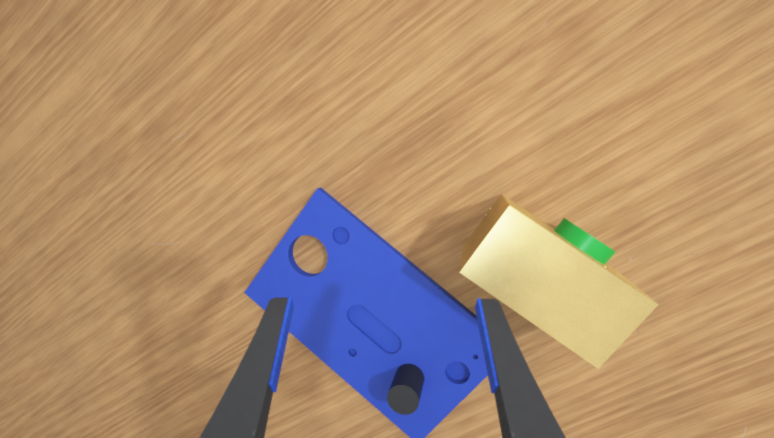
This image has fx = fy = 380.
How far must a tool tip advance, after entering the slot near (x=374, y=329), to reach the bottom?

about 0.3 centimetres

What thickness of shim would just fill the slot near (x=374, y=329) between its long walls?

about 1.9 centimetres

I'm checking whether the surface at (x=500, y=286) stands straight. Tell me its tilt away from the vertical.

about 90°

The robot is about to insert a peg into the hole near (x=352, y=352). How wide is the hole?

about 0.7 centimetres

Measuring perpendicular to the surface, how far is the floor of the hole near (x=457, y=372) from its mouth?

about 0.6 centimetres

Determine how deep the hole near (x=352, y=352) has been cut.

about 0.3 centimetres

